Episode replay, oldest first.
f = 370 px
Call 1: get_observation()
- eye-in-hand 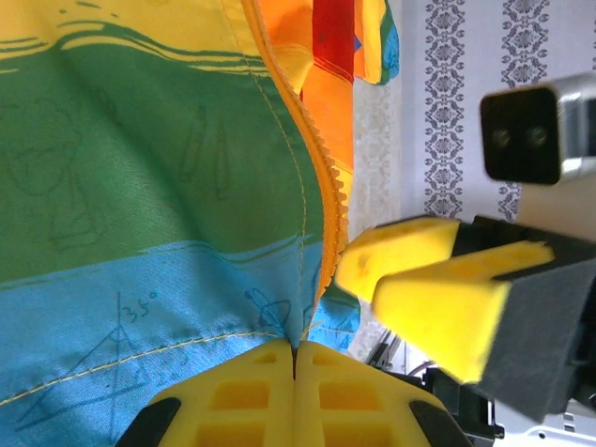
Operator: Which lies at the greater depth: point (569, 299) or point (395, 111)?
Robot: point (395, 111)
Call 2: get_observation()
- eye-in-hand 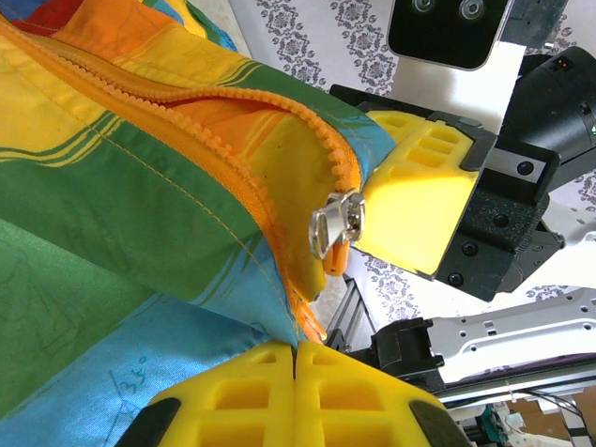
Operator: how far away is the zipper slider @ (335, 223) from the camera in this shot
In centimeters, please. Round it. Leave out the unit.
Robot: 8
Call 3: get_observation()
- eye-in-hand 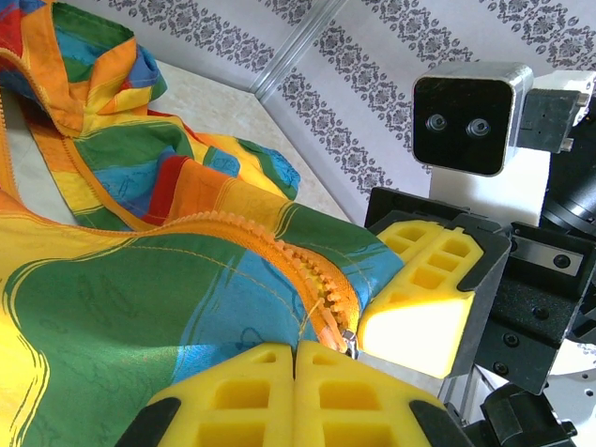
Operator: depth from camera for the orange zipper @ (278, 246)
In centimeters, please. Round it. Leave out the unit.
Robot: 10
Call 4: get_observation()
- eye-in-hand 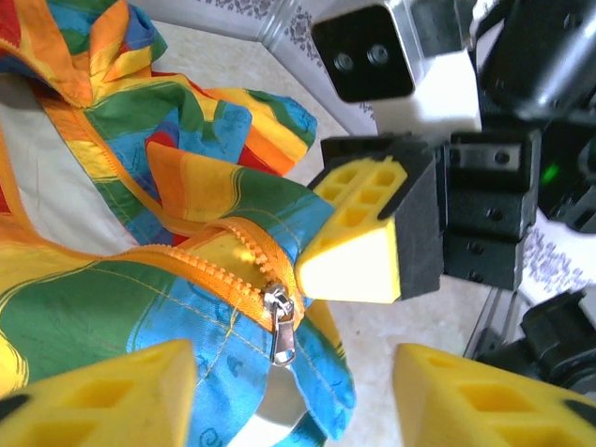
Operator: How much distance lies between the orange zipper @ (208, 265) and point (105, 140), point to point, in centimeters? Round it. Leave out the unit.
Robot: 31
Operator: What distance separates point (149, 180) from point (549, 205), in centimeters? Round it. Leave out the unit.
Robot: 33
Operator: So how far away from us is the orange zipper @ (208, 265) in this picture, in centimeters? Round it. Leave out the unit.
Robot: 12
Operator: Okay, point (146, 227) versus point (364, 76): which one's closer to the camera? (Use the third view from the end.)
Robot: point (146, 227)
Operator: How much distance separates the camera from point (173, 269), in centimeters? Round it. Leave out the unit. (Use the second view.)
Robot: 8
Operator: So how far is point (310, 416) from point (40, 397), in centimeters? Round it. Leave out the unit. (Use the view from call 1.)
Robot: 9
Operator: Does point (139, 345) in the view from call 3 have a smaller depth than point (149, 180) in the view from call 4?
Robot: yes
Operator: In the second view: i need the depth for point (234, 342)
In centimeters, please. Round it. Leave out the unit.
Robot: 9
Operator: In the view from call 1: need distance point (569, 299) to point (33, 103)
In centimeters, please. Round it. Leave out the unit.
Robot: 18
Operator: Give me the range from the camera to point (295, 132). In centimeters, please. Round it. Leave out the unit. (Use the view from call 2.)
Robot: 10
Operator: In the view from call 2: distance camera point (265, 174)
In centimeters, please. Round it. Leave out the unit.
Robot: 10
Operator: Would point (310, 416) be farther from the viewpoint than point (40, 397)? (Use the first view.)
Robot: no
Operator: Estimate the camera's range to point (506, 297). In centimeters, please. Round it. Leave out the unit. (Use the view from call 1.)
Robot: 11
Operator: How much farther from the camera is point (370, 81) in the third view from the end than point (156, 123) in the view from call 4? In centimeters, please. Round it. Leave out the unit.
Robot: 31
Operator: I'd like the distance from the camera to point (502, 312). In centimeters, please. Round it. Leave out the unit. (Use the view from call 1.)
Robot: 11
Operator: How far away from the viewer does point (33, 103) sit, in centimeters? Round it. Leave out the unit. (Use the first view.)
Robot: 10
